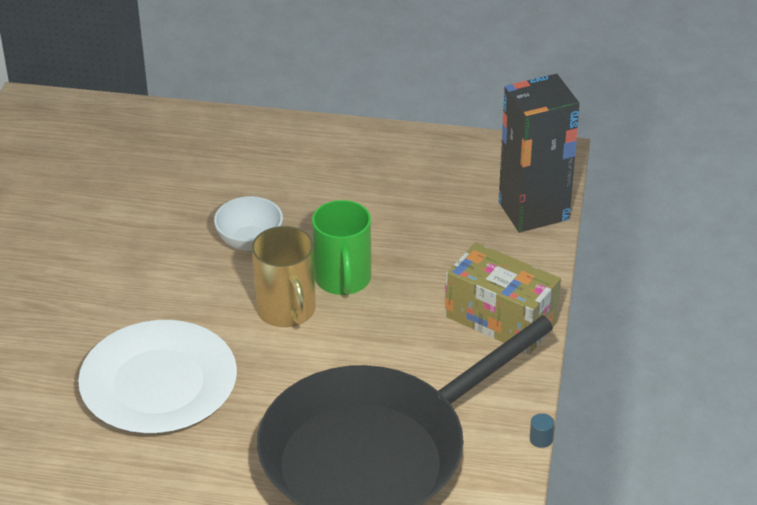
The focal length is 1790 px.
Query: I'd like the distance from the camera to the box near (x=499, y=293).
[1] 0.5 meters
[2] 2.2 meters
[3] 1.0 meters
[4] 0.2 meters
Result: 2
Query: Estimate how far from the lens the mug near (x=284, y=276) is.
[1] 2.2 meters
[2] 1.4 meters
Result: 1
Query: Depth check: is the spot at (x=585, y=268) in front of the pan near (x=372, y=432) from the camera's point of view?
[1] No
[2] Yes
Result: 1
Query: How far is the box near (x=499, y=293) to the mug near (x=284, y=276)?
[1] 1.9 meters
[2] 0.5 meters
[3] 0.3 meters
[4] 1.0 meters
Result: 3
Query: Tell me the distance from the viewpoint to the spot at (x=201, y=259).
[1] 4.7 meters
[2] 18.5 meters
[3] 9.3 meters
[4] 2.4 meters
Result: 4
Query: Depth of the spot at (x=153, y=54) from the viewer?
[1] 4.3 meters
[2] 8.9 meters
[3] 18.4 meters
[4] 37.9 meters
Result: 1
